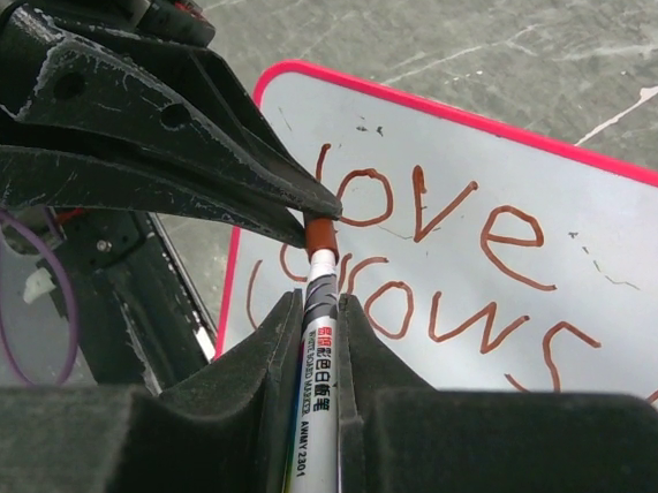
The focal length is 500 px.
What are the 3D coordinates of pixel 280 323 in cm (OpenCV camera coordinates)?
(-1.1, 1.8, 11.8)

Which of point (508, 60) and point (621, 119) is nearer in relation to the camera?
point (621, 119)

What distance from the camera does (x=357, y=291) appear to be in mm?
302

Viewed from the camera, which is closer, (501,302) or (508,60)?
(501,302)

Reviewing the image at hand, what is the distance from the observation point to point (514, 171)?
24.1cm

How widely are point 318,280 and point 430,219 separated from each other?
132 millimetres

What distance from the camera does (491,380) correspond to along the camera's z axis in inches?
11.31

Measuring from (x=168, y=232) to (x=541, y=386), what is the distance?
0.354 m

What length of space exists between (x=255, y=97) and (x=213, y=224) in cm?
21.3

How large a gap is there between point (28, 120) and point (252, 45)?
1.371 ft

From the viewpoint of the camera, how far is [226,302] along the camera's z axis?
1.139ft

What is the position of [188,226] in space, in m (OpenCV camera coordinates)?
(-0.134, -0.019, 0.479)

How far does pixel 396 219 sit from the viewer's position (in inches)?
10.83

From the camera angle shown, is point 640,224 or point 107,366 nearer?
point 640,224

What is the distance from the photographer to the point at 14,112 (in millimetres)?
107

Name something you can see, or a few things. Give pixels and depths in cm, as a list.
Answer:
- cap (318, 235): 18.3 cm
- white marker (316, 394): 10.2 cm

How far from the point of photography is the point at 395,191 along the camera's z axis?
27.0cm

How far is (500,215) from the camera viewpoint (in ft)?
0.827
